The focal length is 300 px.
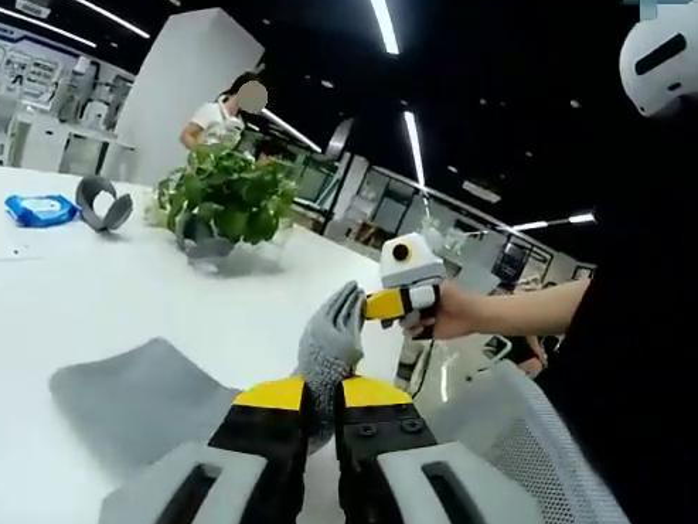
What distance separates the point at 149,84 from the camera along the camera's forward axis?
97.99 inches

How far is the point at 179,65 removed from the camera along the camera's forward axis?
2.36m

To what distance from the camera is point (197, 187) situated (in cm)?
65.2

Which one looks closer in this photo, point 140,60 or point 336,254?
point 336,254

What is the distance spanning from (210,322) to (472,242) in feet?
19.99

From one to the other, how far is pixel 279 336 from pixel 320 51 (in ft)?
12.34

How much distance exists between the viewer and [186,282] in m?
0.53

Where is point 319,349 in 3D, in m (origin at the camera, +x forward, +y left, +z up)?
(0.121, 0.012, -0.036)

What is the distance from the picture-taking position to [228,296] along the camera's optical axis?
56.4 cm

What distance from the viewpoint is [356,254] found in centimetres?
179.7

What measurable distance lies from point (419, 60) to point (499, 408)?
3.37m

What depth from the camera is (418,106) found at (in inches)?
144.32

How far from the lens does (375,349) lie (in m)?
0.64

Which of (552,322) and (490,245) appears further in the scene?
(490,245)

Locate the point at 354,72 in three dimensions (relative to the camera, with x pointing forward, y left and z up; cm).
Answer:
(335.6, -10.3, 245.3)

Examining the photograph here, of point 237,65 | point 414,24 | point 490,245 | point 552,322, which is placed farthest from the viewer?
point 490,245

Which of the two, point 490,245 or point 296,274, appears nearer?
point 296,274

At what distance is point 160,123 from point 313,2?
2.05m

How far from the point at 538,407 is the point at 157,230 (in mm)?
874

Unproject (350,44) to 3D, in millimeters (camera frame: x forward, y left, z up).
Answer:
(2766, -50, 2463)

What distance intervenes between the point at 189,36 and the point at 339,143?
2.44m

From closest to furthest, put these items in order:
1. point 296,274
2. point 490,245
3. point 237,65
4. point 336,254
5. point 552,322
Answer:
point 552,322, point 296,274, point 336,254, point 237,65, point 490,245

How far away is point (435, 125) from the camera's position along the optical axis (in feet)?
13.04
